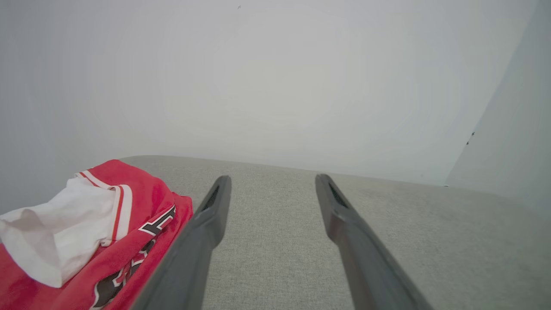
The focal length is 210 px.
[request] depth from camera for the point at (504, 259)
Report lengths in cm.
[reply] ~30.7 centimetres
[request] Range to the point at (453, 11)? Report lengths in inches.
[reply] ~20.6 inches
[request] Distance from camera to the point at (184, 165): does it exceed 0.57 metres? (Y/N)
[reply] N
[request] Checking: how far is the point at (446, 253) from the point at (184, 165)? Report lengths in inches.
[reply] ~19.1 inches
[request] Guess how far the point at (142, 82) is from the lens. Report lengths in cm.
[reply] ~54.7 centimetres
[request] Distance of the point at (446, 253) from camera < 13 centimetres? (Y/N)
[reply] N
